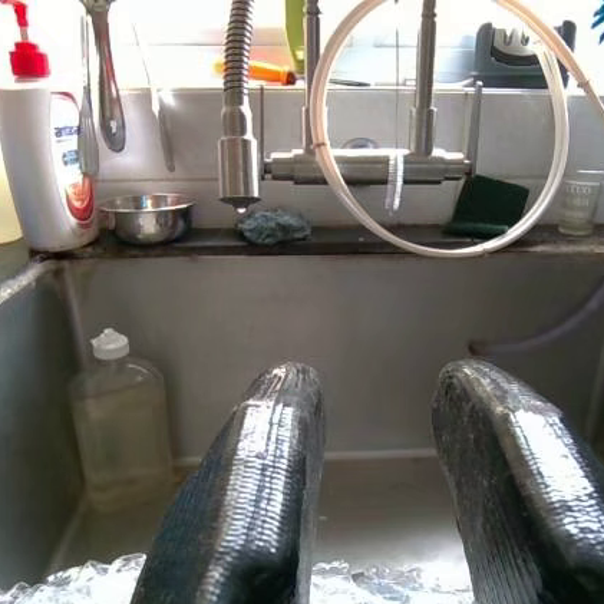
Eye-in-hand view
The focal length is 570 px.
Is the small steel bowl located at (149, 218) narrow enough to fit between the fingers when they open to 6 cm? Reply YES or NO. NO.
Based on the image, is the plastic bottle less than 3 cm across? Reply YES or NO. NO.
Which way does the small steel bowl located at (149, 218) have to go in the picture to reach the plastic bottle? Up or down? down
